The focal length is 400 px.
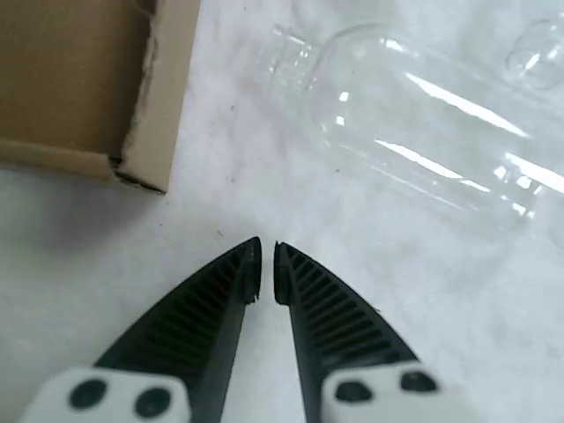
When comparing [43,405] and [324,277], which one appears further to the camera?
[324,277]

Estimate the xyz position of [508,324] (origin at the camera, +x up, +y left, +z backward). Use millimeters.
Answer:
(-49, -95, -173)

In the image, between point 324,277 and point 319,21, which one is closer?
point 324,277

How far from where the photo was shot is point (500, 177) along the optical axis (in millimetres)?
174

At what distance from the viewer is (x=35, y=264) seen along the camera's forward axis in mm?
161

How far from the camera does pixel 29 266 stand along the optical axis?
0.161 m

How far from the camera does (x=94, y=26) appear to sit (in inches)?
6.18

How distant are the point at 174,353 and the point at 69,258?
0.101 meters

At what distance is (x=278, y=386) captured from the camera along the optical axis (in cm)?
16.6

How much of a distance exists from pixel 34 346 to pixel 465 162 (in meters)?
0.194

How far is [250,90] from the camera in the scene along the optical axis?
0.169 m

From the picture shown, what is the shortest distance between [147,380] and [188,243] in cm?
9.8

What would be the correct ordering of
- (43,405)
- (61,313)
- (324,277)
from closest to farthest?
(43,405) → (324,277) → (61,313)

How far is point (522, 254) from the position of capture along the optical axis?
0.575 feet

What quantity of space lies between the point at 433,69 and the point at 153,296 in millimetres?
154

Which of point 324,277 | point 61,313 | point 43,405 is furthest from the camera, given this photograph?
point 61,313

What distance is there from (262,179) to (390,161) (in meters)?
0.057

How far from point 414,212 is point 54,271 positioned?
152 millimetres

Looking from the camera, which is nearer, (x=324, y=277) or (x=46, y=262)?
(x=324, y=277)

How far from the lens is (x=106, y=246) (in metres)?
0.164

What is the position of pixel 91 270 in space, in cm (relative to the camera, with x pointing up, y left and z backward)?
(-2.4, 8.1, -16.3)

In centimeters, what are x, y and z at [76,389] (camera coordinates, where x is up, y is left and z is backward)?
(-3.1, 3.7, -6.9)

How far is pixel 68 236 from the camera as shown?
163 millimetres
